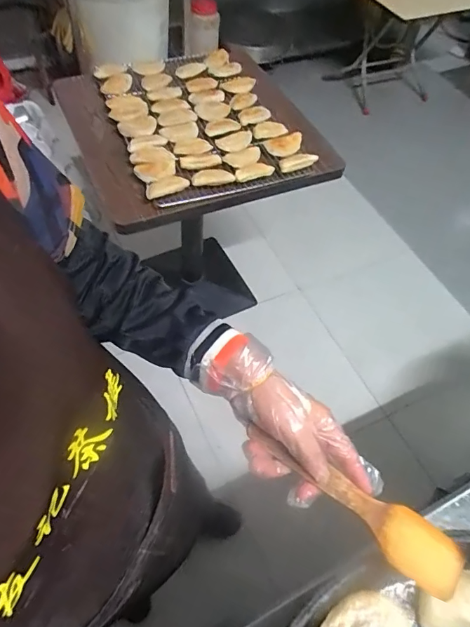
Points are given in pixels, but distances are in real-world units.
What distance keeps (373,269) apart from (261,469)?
1.659m

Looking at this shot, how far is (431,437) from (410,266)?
2.544 feet

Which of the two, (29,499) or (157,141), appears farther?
(157,141)

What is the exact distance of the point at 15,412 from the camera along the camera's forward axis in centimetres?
23.4

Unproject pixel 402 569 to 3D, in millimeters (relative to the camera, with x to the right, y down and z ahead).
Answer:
(152, 232, 385)

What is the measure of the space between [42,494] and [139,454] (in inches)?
5.30

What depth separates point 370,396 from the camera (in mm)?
1534

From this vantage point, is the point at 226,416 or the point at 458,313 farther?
the point at 458,313

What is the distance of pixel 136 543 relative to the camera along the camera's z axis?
403 mm

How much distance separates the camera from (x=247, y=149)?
1.044m

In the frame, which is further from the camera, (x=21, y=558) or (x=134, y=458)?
(x=134, y=458)

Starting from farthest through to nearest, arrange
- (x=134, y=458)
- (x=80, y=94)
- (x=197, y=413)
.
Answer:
(x=197, y=413), (x=80, y=94), (x=134, y=458)

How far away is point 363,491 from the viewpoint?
39.2 centimetres

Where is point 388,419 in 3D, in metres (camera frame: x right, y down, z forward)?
(0.537, 0.372, 1.488)

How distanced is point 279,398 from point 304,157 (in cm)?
80.5

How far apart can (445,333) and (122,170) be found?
1.430 metres

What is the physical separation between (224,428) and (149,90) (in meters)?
1.016

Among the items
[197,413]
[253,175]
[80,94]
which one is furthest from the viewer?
[197,413]

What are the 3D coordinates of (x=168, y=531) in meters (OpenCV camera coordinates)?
(-0.114, 0.374, 0.730)

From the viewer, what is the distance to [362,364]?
5.975 feet

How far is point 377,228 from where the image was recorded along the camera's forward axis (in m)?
1.927

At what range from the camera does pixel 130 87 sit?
1141 mm

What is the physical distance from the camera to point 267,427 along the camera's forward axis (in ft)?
1.209
